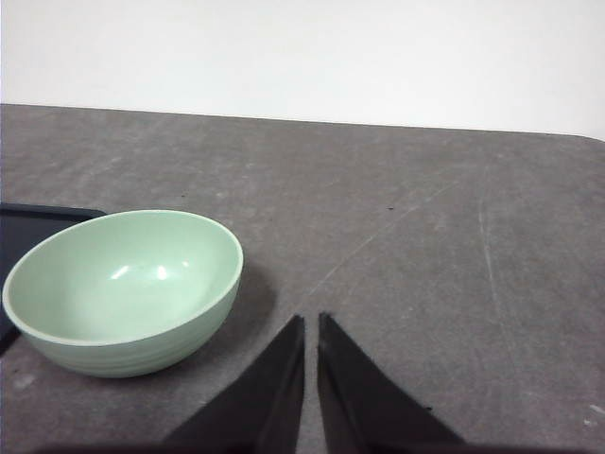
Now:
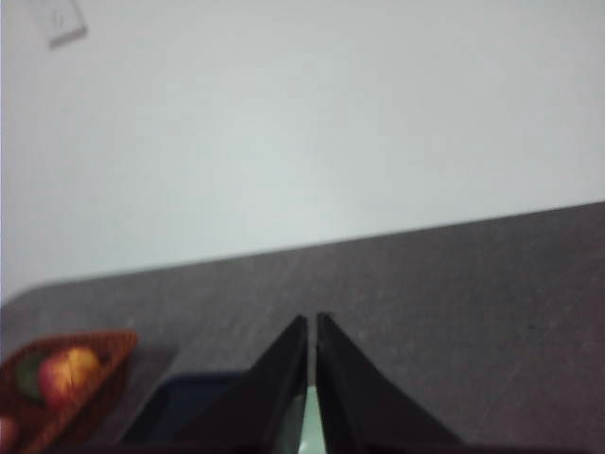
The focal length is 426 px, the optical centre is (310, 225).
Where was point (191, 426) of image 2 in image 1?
on the gripper
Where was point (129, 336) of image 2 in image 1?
out of view
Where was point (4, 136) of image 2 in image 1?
out of view
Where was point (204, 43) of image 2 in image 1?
out of view
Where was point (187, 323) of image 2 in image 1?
[1, 158]
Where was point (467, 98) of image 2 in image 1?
out of view
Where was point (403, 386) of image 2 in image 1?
[254, 240]
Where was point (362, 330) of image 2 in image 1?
[221, 191]
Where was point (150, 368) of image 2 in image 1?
out of view
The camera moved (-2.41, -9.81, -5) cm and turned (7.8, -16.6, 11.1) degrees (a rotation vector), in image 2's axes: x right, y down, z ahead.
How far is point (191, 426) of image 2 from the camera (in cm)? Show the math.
In image 1: it moves with the camera, so can't triangulate
Estimated depth ≈ 7.2 cm
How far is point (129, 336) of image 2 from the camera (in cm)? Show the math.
In image 1: out of view, so can't triangulate
Estimated depth ≈ 54.5 cm
